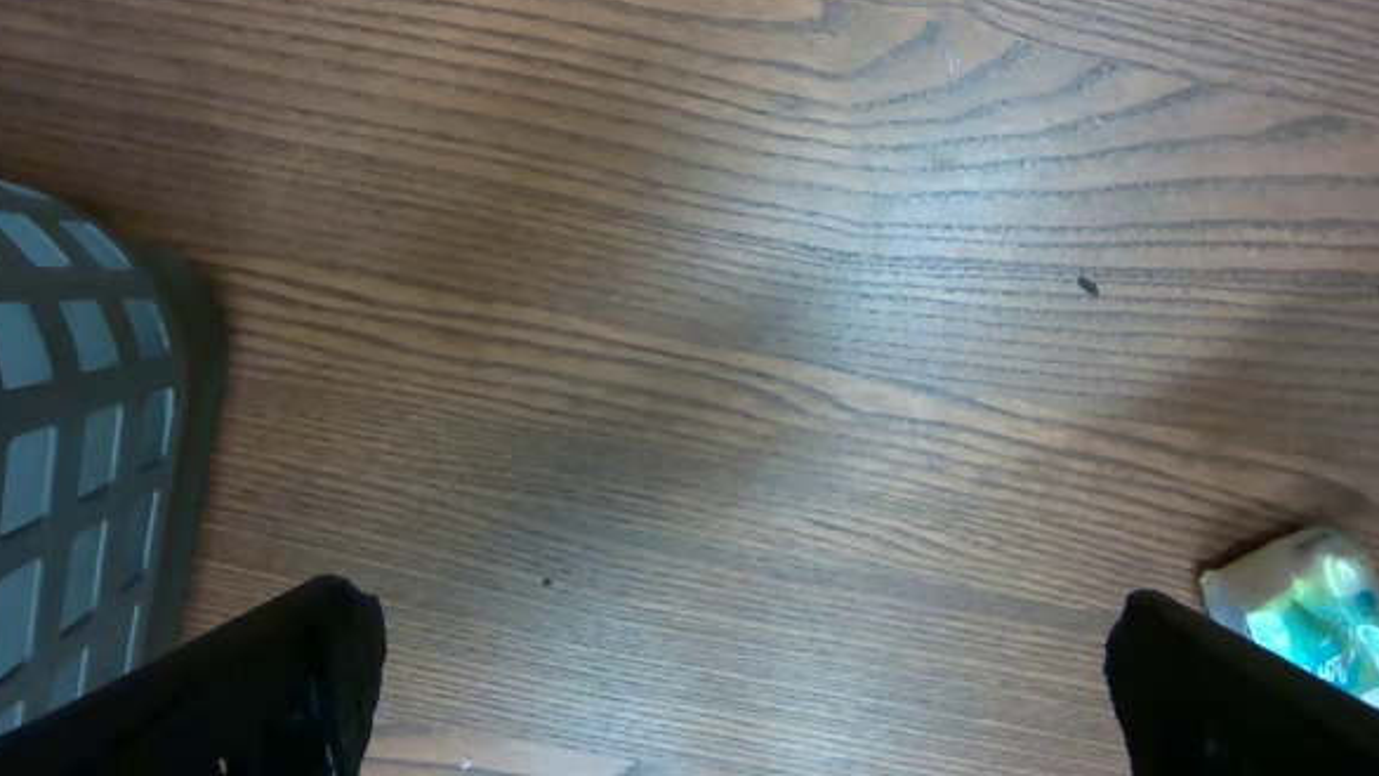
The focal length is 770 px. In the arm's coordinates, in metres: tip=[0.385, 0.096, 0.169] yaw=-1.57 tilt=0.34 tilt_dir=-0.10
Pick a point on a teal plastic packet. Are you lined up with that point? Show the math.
Teal plastic packet: pixel (1295, 597)
Going straight down, the gripper lands at: (721, 390)
Gap right in the picture ~ 0.200 m
Gap up in the picture ~ -0.069 m
Picture right, in the arm's axes = (cos(yaw), sin(yaw)) = (cos(-1.57), sin(-1.57)) = (0.001, -1.000)
Picture up, in the arm's axes = (-sin(yaw), cos(yaw)) = (1.000, 0.001)
Move = gap right * picture right + gap up * picture up = 0.200 * (0.001, -1.000) + (-0.069) * (1.000, 0.001) = (-0.069, -0.200) m
Goal = tip + move = (0.385, 0.096) + (-0.069, -0.200) = (0.316, -0.104) m
Distance to move = sqrt((-0.069)**2 + (-0.200)**2) = 0.212 m
Lined up (within 0.02 m)? 0.212 >= 0.02, so no
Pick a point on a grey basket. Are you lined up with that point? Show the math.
Grey basket: pixel (86, 312)
Going straight down, the gripper lands at: (721, 390)
Gap right in the picture ~ -0.154 m
Gap up in the picture ~ 0.032 m
Picture right, in the arm's axes = (cos(yaw), sin(yaw)) = (cos(-1.57), sin(-1.57)) = (0.001, -1.000)
Picture up, in the arm's axes = (-sin(yaw), cos(yaw)) = (1.000, 0.001)
Move = gap right * picture right + gap up * picture up = -0.154 * (0.001, -1.000) + 0.032 * (1.000, 0.001) = (0.032, 0.154) m
Goal = tip + move = (0.385, 0.096) + (0.032, 0.154) = (0.417, 0.250) m
Distance to move = sqrt(0.032**2 + 0.154**2) = 0.157 m
Lined up (within 0.02 m)? 0.157 >= 0.02, so no
